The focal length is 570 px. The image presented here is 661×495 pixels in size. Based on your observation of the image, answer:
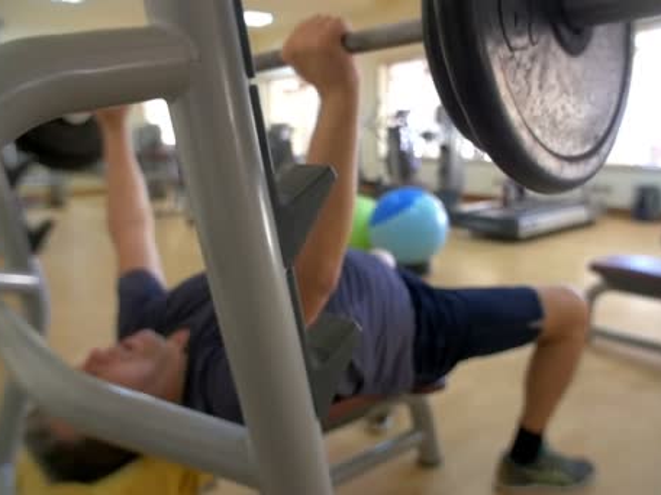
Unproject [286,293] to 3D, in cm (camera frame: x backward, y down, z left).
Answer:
(-40, 3, 3)

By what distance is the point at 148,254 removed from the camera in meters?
1.36

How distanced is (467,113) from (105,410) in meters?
0.45

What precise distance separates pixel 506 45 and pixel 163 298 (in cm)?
94

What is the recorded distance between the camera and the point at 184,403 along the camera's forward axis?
3.21 feet

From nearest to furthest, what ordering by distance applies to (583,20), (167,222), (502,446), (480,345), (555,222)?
(583,20) → (480,345) → (502,446) → (555,222) → (167,222)

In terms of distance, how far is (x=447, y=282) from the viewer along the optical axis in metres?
2.72

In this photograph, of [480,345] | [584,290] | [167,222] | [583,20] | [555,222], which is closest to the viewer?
[583,20]

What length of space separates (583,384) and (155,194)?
510 centimetres

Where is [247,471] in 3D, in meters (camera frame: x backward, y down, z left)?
(-0.43, 0.17, 0.06)

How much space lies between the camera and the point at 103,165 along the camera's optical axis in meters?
1.51

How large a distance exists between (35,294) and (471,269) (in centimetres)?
221

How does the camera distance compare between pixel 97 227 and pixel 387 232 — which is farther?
pixel 97 227

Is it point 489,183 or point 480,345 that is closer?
point 480,345

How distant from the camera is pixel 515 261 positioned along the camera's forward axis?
3.07 meters

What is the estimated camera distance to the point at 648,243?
10.9ft

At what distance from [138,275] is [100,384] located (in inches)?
27.1

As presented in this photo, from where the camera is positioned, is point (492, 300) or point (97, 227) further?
point (97, 227)

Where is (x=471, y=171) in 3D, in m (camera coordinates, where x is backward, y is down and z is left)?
(-5.06, -0.68, -1.27)

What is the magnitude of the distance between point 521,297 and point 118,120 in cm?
93

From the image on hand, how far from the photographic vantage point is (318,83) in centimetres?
68

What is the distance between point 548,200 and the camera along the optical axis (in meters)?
4.13

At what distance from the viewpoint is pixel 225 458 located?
17.4 inches
